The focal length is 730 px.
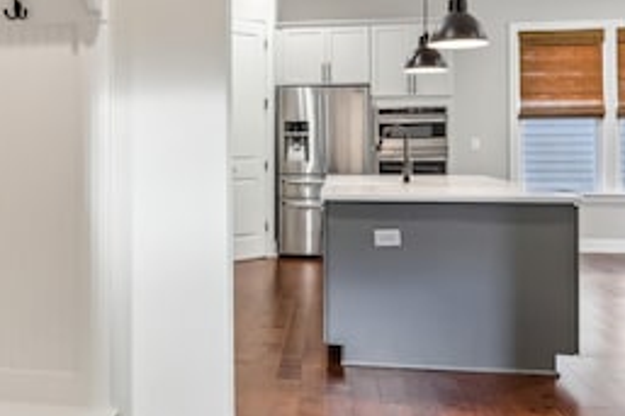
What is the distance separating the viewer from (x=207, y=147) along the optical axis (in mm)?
1919

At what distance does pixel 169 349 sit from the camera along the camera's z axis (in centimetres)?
198

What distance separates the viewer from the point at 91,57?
1862 mm

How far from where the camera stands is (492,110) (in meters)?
7.78

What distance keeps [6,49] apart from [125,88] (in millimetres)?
350

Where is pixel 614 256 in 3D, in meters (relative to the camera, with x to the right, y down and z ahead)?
(2.86, 0.44, 7.73)

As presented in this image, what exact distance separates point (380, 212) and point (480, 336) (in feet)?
2.63

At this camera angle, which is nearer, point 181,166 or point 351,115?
point 181,166

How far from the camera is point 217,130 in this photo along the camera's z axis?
1918 mm

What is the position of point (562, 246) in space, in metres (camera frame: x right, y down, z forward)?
(1.22, 0.18, 3.93)

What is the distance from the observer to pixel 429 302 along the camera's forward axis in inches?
158

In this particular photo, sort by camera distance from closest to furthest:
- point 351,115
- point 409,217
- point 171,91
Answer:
point 171,91 < point 409,217 < point 351,115

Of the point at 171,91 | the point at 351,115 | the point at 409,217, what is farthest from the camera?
the point at 351,115

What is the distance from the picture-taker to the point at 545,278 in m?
3.96

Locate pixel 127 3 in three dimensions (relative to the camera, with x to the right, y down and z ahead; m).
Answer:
(-0.50, -0.55, 1.88)

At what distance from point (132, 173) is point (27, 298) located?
444 millimetres

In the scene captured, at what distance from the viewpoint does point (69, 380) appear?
6.40 feet

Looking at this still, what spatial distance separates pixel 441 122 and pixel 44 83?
599 cm

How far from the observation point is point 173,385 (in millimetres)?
1988

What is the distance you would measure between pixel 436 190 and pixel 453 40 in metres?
0.99

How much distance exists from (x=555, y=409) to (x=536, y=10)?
17.1ft

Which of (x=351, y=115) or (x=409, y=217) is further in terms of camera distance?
(x=351, y=115)
